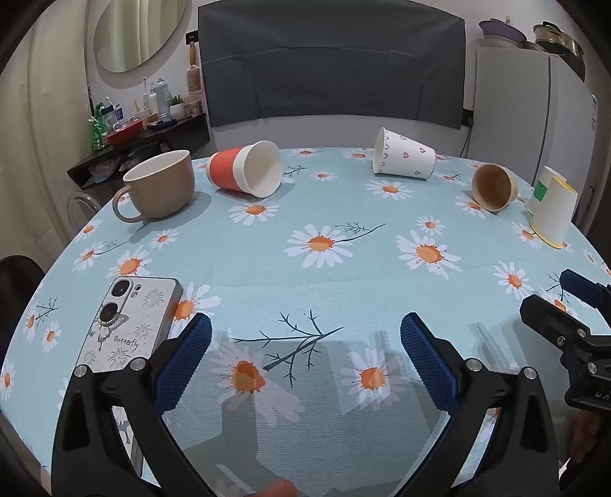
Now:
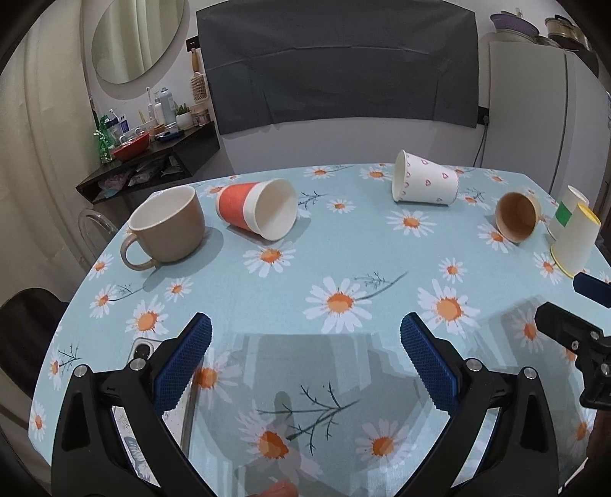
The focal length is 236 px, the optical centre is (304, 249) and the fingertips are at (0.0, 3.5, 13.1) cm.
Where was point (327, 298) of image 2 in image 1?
[308, 239]
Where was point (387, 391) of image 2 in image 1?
[372, 320]
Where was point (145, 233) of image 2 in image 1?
[139, 185]
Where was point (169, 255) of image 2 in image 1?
[158, 211]
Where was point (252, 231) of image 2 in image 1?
[239, 190]
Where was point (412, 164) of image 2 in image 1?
[390, 138]
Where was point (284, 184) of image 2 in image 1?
[272, 147]
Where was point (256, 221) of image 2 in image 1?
[245, 176]
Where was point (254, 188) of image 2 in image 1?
[245, 148]
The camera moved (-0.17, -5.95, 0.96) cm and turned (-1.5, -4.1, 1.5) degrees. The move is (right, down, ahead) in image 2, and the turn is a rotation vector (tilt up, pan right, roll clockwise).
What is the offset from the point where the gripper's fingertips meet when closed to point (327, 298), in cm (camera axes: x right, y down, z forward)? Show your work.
In image 1: (308, 239)
Lens distortion: small
Without the rotation = (308, 239) rotated by (1.5, 4.1, -1.5) degrees = (325, 232)
Disparity in y = 232 − 298 = -66 px
Pixels from centre = 232 − 249 = -17 px
Depth = (focal length × move down − pixels from centre × move ahead) / disparity = (236 × (-5.95) − (-17) × 0.96) / (-66) = (-1404.2 − (-16.32)) / (-66) = -1387.88 / (-66) = 21.0 cm
Right of the camera = (x − centre x) × depth / focal length = (327 − 304) × 21.0 / 236 = 2.0 cm
Down from the camera = (y − centre y) × depth / focal length = (298 − 249) × 21.0 / 236 = 4.4 cm
Offset = (right, down, depth) − fingertips = (2.0, 4.4, 21.0) − (0.0, 3.5, 13.1) = (2.0, 0.9, 7.9) cm
Would closing now pinch that exact spot? no
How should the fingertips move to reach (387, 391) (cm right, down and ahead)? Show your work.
In image 1: (372, 320)
Lens distortion: too large to triangulate
Depth by eye ≈ 14.1 cm
Right of the camera ≈ 6.1 cm
Down from the camera ≈ 10.3 cm
Offset = (right, down, depth) − fingertips = (6.1, 10.3, 14.1) − (0.0, 3.5, 13.1) = (6.1, 6.8, 1.0) cm
Would closing now pinch that exact spot? no
